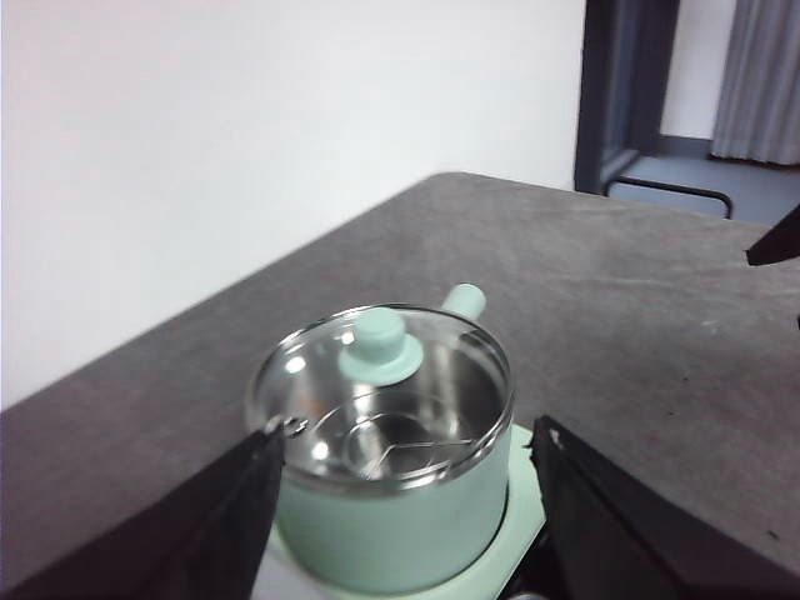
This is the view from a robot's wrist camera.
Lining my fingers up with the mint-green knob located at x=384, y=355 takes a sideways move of 1.5 centimeters to the left.
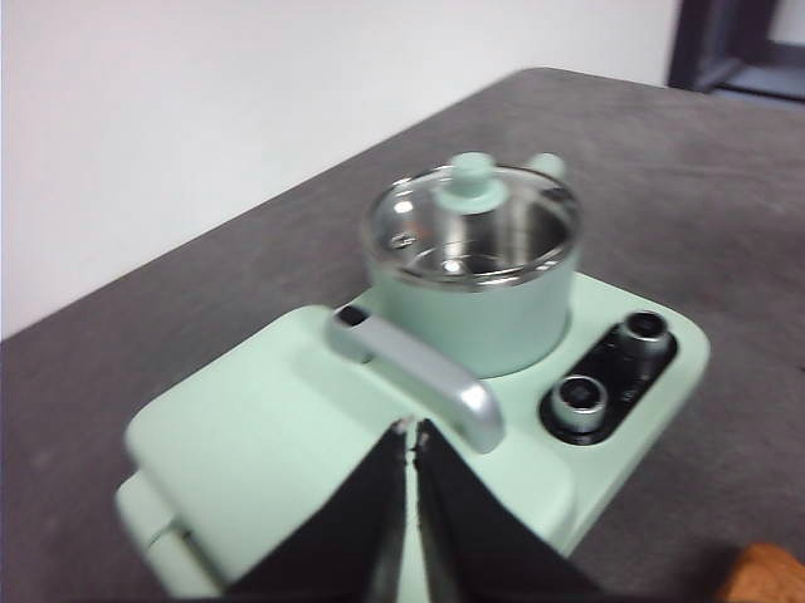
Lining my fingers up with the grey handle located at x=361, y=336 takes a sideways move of 3.4 centimeters to the left.
